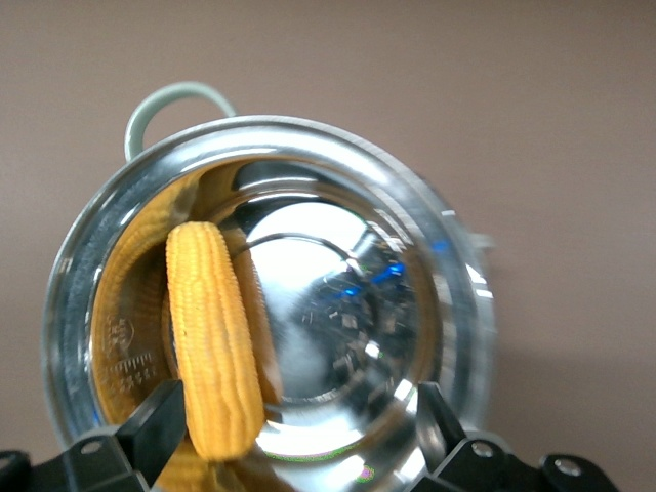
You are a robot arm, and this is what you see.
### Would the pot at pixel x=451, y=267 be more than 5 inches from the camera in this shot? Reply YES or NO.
YES

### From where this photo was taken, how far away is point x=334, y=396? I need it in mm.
279

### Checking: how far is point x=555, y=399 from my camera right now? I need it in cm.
30.8

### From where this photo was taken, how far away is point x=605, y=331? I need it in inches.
12.1

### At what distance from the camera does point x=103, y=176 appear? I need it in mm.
369

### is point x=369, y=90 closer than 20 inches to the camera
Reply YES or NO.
YES

